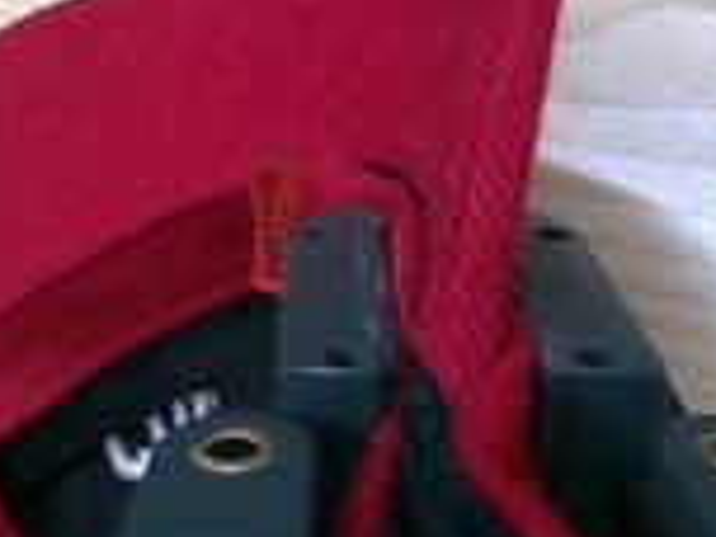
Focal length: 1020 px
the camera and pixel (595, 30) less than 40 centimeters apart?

yes

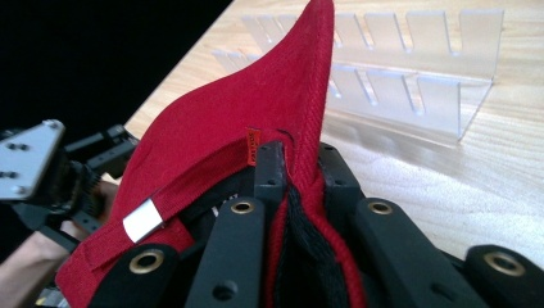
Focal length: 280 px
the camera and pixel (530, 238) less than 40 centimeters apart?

yes

